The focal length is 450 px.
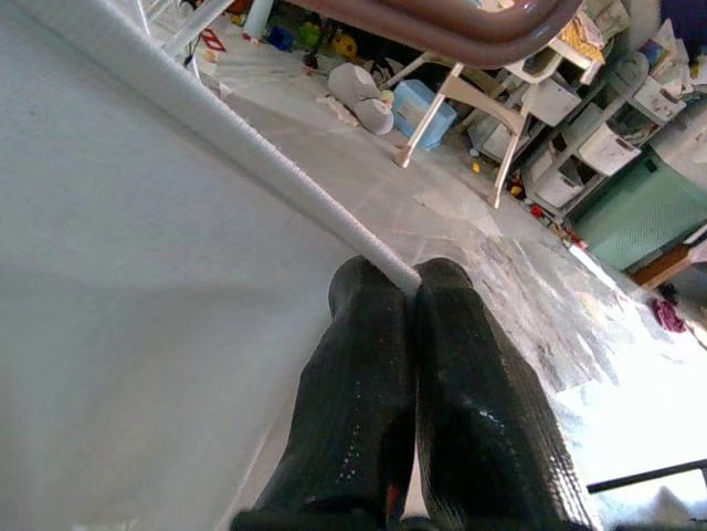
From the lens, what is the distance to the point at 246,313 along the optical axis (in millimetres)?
102

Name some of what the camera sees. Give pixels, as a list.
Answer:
- hanger (465, 29)

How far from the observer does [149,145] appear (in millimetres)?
75

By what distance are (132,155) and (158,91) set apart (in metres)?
0.019

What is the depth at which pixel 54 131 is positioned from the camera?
7.4 cm

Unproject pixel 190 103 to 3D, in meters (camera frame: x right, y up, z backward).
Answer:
(-0.023, 0.022, -0.063)

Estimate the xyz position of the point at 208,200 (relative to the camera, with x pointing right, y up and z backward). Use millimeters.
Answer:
(-27, 11, -83)

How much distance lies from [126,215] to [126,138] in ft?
0.057

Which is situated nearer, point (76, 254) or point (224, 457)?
point (76, 254)

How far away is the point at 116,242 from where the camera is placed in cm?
9.1

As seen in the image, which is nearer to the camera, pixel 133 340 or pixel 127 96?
pixel 127 96

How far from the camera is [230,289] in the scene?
9.8 cm

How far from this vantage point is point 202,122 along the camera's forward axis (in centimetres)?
6.5

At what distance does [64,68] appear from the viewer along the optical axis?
0.067 metres

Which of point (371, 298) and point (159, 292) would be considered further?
point (159, 292)

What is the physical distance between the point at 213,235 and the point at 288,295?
21 millimetres

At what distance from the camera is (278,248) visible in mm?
90
